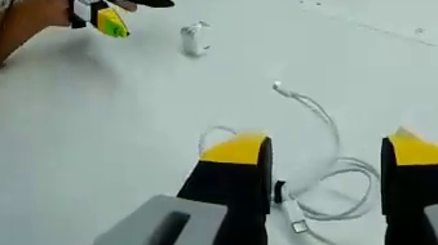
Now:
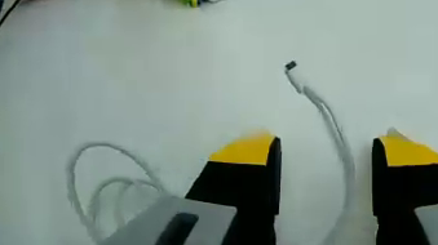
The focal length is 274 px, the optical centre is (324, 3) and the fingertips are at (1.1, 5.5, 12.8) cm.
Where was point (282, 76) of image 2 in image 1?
[270, 93]
